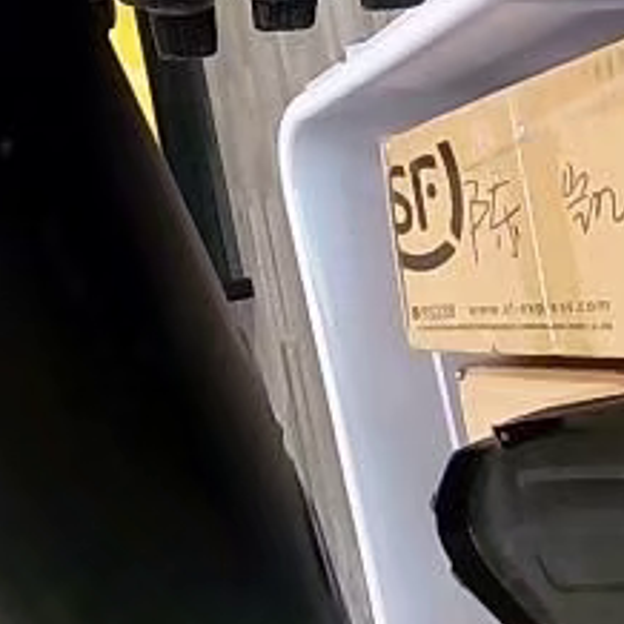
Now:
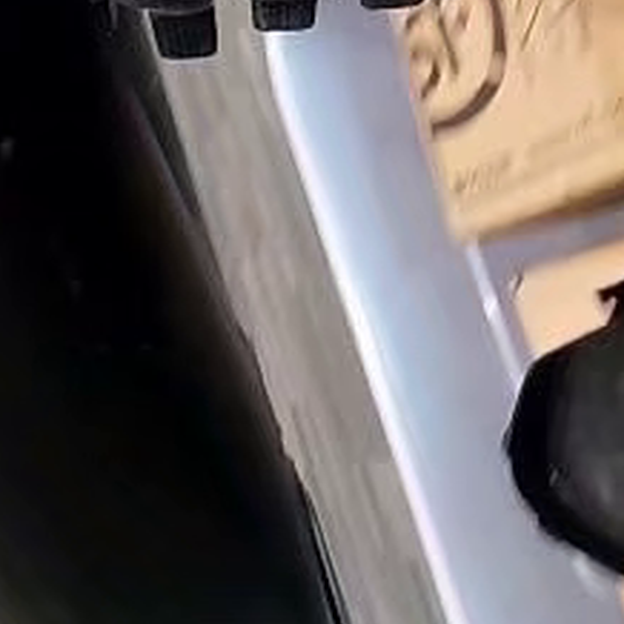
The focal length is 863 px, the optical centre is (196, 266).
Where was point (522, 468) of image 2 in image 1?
[444, 522]
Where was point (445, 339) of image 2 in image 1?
[396, 398]
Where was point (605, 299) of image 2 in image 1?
[516, 414]
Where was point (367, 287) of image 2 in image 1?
[338, 348]
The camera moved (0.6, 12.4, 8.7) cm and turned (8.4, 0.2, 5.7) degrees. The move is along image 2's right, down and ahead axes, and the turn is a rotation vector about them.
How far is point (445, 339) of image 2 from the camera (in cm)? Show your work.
Match in image 1: (396, 398)
Lens distortion: small
Without the rotation = (396, 398) rotated by (-8.4, -0.2, -5.7) degrees = (418, 510)
Parallax in y = 510 - 339 = 171 px
Pixels from centre = 510 - 266 = 244 px
Depth = (focal length · move down - pixels from centre · move ahead) / parallax = (863 · 12.4 - 244 · 8.7) / 171 = (10701.2 - 2122.8) / 171 = 8578.4 / 171 = 50.2 cm
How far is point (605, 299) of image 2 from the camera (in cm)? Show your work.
Match in image 1: (516, 414)
Lens distortion: small
Without the rotation = (516, 414) rotated by (-8.4, -0.2, -5.7) degrees = (543, 514)
Parallax in y = 514 - 299 = 215 px
Pixels from centre = 514 - 266 = 248 px
Depth = (focal length · move down - pixels from centre · move ahead) / parallax = (863 · 12.4 - 248 · 8.7) / 215 = (10701.2 - 2157.6) / 215 = 8543.6 / 215 = 39.7 cm
